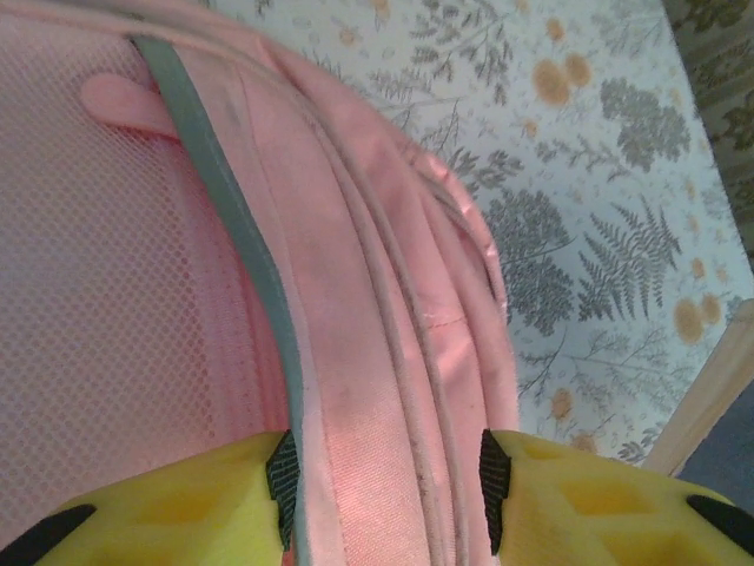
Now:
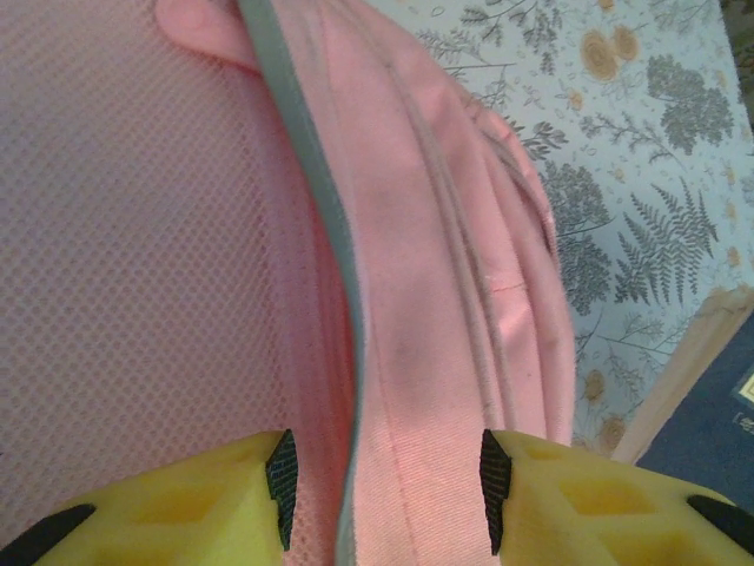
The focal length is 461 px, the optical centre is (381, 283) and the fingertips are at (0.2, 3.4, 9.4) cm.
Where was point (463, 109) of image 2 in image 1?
[400, 154]
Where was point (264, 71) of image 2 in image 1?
[184, 140]
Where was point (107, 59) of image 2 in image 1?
[31, 139]
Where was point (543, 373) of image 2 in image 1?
[487, 402]
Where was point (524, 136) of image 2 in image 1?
[479, 165]
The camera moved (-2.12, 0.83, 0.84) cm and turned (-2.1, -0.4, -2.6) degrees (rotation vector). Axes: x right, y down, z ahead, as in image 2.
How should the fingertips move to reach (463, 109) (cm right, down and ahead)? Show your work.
Match in image 1: (400, 154)
Lens distortion: small
Corrected for the turn = (400, 154) rotated by (2.1, 0.4, 2.6) degrees = (410, 137)
Shift in x = 410 - 463 = -53 px
Pixels from centre = 410 - 381 = 29 px
Depth = (focal length · move right - pixels from centre · move ahead) / shift = (461 · (-2.12) - 29 · 0.84) / (-53) = (-977.32 - 24.36) / (-53) = -1001.68 / (-53) = 18.9 cm
Right of the camera = (x - centre x) · depth / focal length = (463 - 381) · 18.9 / 461 = 3.4 cm
Down from the camera = (y - centre y) · depth / focal length = (109 - 283) · 18.9 / 461 = -7.1 cm
From the fingertips = (right, down, depth) - fingertips = (3.4, -7.1, 18.9) - (0.2, 3.4, 9.4) = (3.2, -10.5, 9.5) cm
Between the fingers? no
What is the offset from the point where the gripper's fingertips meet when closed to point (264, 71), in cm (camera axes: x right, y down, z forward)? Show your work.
Match in image 1: (184, 140)
Lens distortion: small
Corrected for the turn = (184, 140) rotated by (2.1, 0.4, 2.6) degrees = (192, 113)
Shift in x = 192 - 264 = -72 px
Pixels from centre = 192 - 381 = -189 px
Depth = (focal length · move right - pixels from centre · move ahead) / shift = (461 · (-2.12) - (-189) · 0.84) / (-72) = (-977.32 - (-158.76)) / (-72) = -818.56 / (-72) = 11.4 cm
Right of the camera = (x - centre x) · depth / focal length = (264 - 381) · 11.4 / 461 = -2.9 cm
Down from the camera = (y - centre y) · depth / focal length = (71 - 283) · 11.4 / 461 = -5.2 cm
From the fingertips = (right, down, depth) - fingertips = (-2.9, -5.2, 11.4) - (0.2, 3.4, 9.4) = (-3.1, -8.6, 2.0) cm
Between the fingers? no
